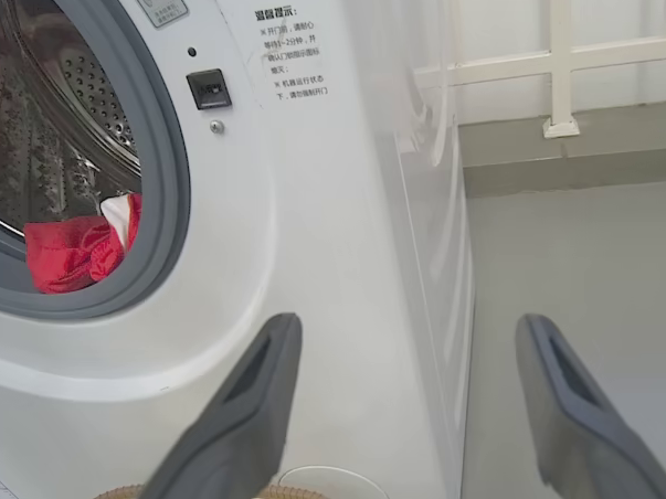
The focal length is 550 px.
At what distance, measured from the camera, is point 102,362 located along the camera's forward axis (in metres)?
0.478

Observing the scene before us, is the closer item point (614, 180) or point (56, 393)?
point (56, 393)

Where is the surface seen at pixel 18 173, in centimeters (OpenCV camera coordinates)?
(-33.3, -8.1, 60.6)

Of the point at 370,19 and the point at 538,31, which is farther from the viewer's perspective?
the point at 538,31

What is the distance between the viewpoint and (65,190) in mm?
666

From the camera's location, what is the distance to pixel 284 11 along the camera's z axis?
26.1 cm

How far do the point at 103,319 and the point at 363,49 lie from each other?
312 millimetres

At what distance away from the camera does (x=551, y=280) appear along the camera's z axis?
2.601ft

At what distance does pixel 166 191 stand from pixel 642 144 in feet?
2.972

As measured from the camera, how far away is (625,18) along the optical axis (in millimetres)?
907

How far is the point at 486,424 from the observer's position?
601 mm

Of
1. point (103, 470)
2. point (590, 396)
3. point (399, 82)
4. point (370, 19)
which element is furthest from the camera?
point (103, 470)

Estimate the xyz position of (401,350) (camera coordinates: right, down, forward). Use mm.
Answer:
(47, 69, 363)

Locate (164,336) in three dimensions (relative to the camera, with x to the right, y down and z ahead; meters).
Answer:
(-0.131, 0.069, 0.441)

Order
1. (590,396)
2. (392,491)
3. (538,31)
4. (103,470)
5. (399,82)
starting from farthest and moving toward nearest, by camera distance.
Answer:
(538,31)
(103,470)
(392,491)
(399,82)
(590,396)

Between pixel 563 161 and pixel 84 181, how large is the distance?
2.570 ft

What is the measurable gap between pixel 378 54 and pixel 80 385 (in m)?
0.385

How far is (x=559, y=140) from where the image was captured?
999mm

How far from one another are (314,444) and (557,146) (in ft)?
2.592

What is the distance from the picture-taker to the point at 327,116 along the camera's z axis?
0.285 meters

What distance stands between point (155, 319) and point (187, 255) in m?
0.076

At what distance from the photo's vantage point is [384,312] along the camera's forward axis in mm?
348

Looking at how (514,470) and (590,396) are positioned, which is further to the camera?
(514,470)
